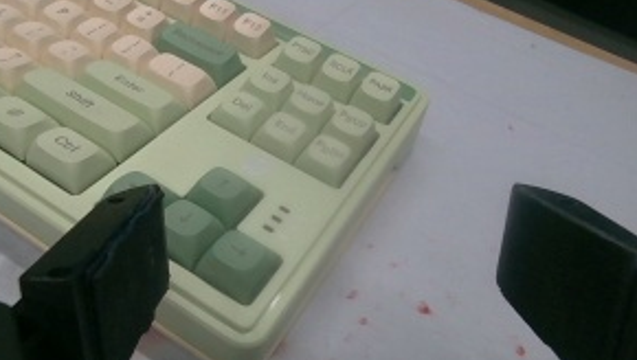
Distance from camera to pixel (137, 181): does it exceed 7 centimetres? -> yes
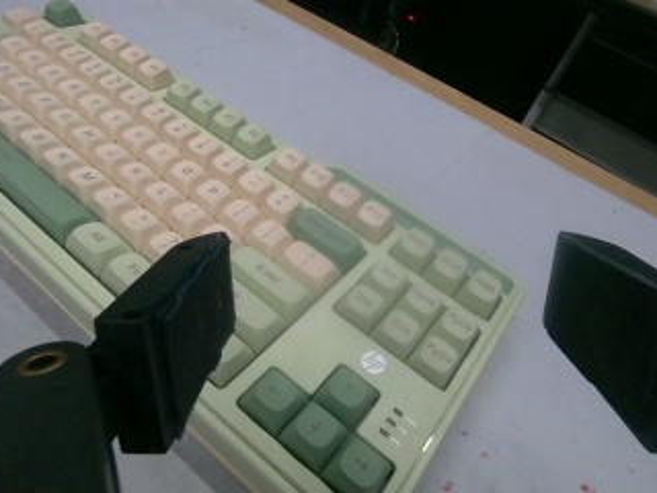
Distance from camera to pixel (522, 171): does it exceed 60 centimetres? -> no
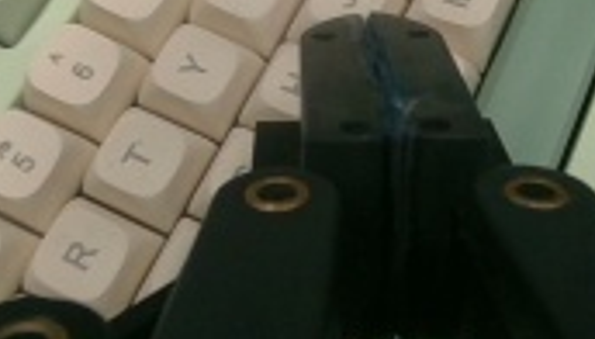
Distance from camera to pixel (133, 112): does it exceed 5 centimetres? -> yes
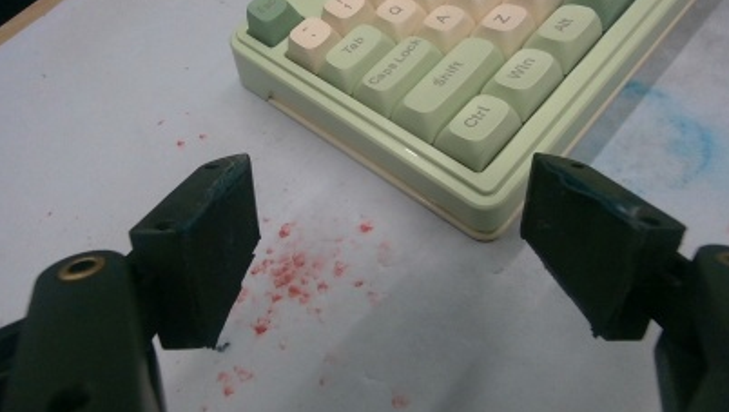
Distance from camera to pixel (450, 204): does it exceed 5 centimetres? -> yes
